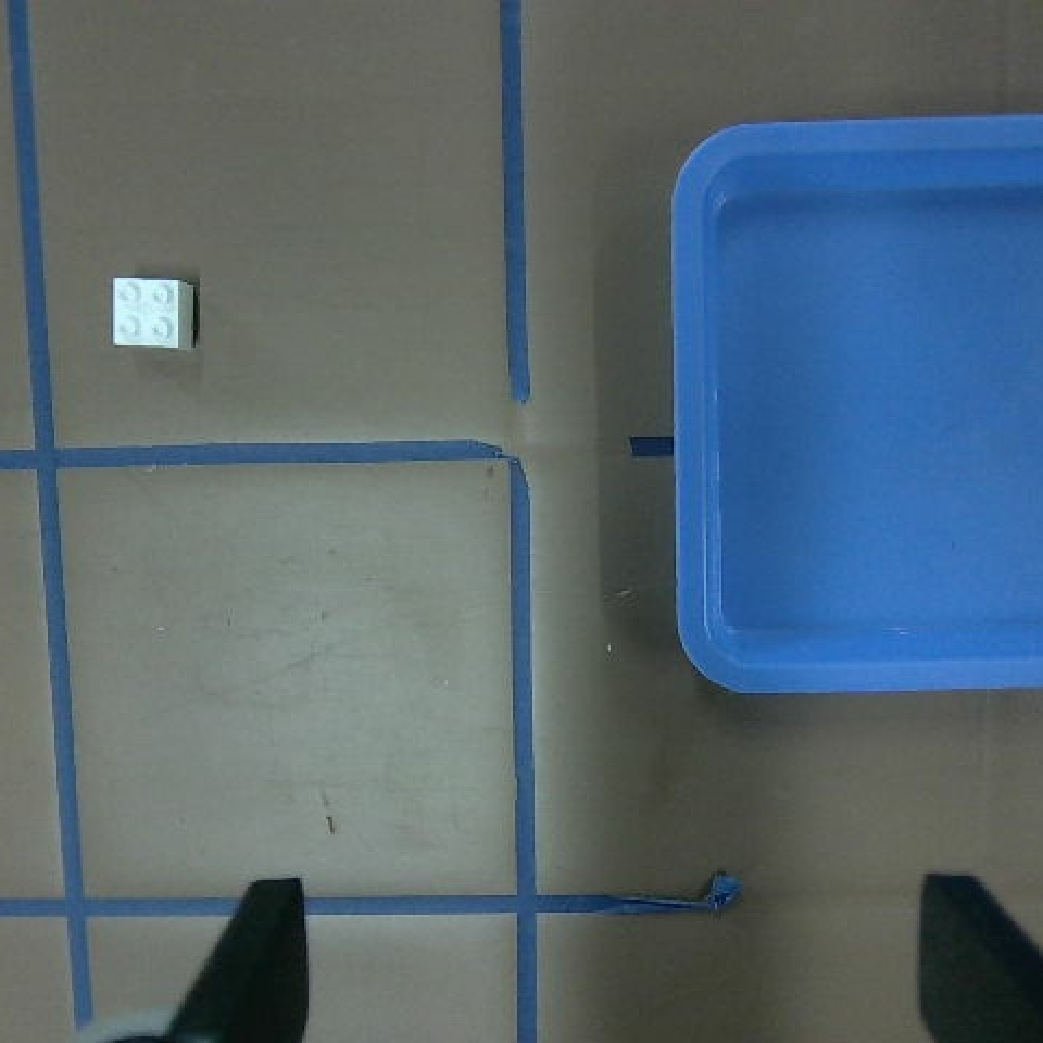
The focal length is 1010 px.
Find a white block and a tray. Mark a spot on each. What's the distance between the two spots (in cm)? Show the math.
White block: at (151, 309), depth ≈ 48.7 cm
Tray: at (952, 327), depth ≈ 49.5 cm
Offset in the image plane ≈ 39.0 cm
Depth offset = 49.5 - 48.7 = 0.8 cm
Straight-line distance = sqrt(offset in the image plane^2 + depth offset^2) = sqrt(39.0^2 + 0.8^2) = 39.0 cm
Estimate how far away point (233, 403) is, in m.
0.509
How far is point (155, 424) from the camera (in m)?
0.511
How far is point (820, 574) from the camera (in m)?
0.510
